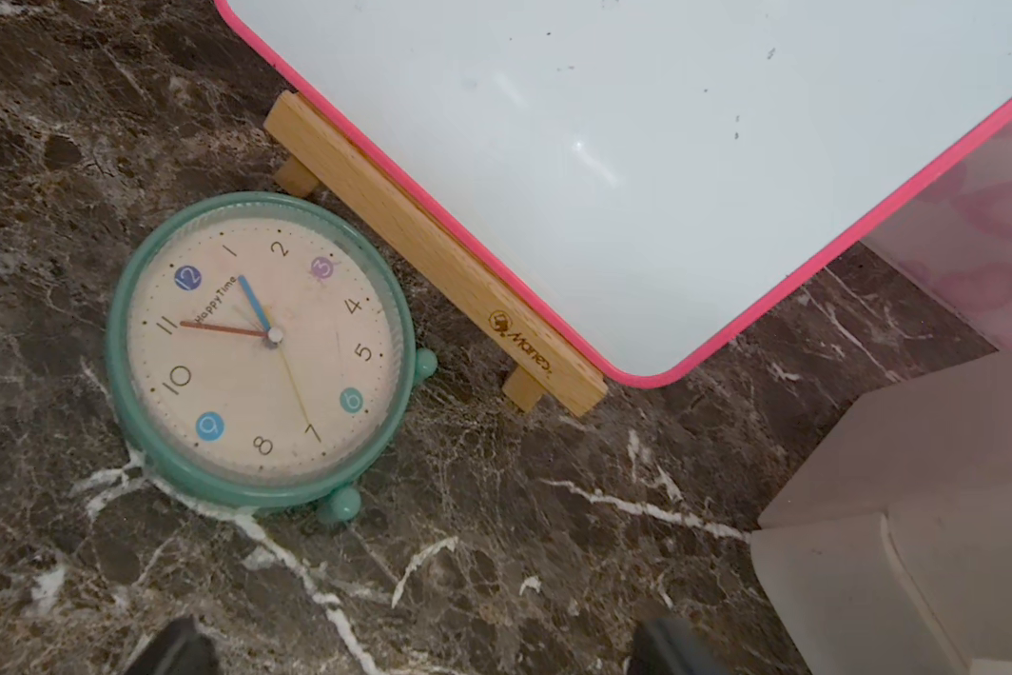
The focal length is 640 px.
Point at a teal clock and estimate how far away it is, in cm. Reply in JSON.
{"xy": [261, 351], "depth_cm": 26.0}
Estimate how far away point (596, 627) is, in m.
0.303
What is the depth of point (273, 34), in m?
0.280
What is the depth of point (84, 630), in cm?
22.5
